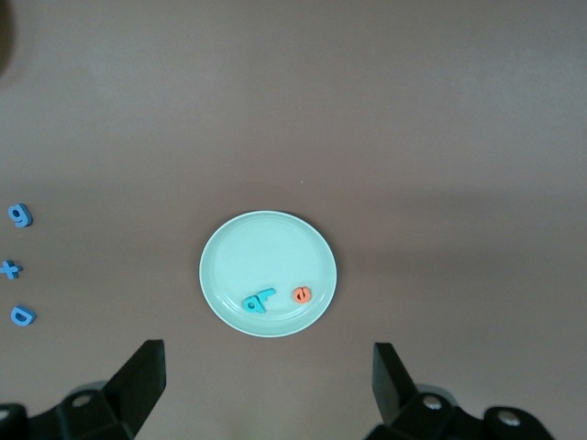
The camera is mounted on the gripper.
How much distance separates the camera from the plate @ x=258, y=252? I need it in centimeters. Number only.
53
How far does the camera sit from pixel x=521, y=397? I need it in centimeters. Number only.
58
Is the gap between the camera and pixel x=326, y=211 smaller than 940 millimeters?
Yes
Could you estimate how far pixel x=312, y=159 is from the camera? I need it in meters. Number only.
0.49
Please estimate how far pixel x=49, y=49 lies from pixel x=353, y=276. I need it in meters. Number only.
0.52
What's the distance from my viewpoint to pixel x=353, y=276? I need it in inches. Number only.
21
